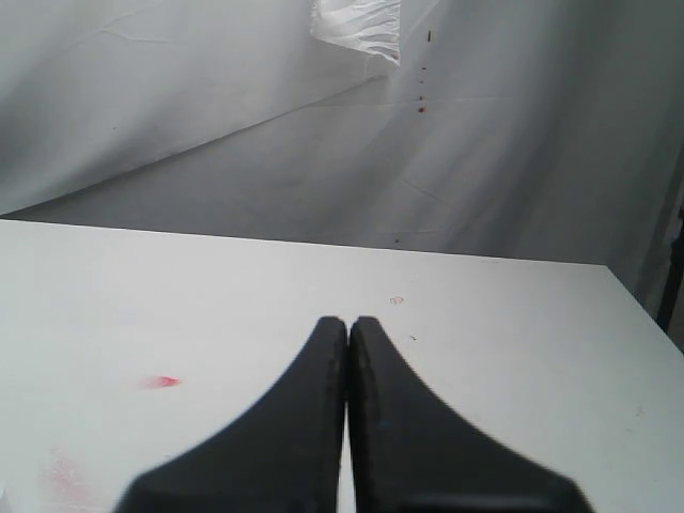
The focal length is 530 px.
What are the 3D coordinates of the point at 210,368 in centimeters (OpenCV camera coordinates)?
(-10.5, 10.7, 42.3)

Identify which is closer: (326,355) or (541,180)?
(326,355)

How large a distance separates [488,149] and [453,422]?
797 millimetres

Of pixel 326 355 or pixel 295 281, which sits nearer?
pixel 326 355

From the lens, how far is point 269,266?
1.903 feet

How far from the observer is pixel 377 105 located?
2.641 ft

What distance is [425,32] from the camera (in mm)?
764

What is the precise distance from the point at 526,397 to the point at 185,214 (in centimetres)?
63.5

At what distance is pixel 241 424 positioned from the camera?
72 millimetres

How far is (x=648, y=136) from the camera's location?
80.4 centimetres

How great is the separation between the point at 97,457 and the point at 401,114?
0.624 m

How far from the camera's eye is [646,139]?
0.807m

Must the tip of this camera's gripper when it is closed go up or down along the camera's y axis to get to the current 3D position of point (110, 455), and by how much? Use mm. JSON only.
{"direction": "down", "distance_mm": 108}

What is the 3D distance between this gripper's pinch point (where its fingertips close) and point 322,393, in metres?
0.040

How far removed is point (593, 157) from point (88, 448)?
0.776m

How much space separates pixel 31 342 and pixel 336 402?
441mm

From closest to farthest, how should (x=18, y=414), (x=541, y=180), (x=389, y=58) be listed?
(x=18, y=414)
(x=389, y=58)
(x=541, y=180)

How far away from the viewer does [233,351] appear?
444mm

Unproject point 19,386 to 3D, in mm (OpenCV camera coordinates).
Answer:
(-235, 111, 389)

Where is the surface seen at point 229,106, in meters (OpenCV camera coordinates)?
(-0.171, -0.197, 0.809)

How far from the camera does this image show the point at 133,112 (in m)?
0.819

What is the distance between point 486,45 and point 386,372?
0.768m

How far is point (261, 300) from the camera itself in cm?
51.7

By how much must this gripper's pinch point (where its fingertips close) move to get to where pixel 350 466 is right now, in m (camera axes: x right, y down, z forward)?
(0.004, 0.119, 0.228)

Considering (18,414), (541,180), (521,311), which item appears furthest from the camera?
(541,180)

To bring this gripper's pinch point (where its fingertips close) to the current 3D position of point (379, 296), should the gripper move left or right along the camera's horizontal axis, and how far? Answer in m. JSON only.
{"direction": "right", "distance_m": 0.038}
